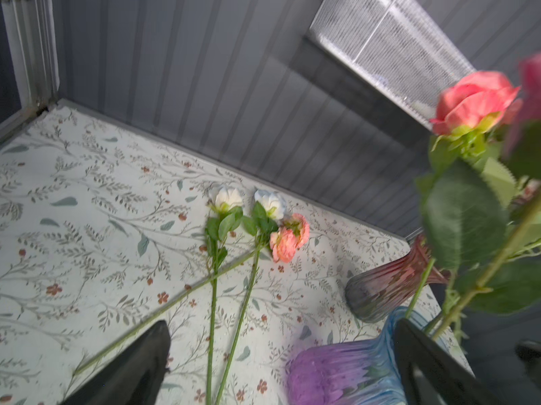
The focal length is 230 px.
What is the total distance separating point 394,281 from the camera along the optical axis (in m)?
0.450

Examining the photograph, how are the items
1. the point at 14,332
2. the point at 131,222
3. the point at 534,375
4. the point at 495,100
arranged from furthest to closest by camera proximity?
the point at 131,222, the point at 14,332, the point at 495,100, the point at 534,375

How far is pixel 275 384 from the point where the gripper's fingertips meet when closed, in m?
0.343

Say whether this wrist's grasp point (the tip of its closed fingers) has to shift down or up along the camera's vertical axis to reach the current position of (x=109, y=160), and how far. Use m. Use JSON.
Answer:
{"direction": "up", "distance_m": 0.127}

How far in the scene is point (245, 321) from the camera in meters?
0.395

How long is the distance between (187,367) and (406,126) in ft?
2.221

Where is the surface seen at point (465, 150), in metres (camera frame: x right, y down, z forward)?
(0.219, -0.054, 0.244)

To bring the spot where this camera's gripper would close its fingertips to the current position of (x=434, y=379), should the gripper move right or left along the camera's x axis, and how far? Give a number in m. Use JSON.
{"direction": "right", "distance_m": 0.047}

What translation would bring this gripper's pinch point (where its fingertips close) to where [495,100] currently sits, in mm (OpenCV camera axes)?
(226, -148, 127)

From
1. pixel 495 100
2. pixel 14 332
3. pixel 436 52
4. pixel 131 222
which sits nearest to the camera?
pixel 495 100

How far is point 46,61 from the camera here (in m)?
0.464

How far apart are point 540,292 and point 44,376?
0.442 m

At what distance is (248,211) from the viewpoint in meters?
0.559

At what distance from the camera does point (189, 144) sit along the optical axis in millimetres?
612

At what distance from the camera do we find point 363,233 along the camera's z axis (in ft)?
2.484

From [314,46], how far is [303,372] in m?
0.556

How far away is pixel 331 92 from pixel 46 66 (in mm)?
586

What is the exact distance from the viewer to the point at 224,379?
0.322m

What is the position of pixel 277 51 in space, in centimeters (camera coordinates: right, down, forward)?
(1.5, -29.1, 46.8)

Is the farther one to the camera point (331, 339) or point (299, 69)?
point (299, 69)

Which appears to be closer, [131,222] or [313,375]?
[313,375]

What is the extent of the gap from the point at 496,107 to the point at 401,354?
0.888 ft

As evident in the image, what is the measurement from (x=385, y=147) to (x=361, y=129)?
102mm

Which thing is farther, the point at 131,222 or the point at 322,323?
the point at 322,323

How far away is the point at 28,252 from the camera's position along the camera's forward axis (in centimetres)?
31.6

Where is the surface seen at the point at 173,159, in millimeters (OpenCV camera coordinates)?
(-225, -92, 542)

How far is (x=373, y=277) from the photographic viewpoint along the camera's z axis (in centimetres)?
48.8
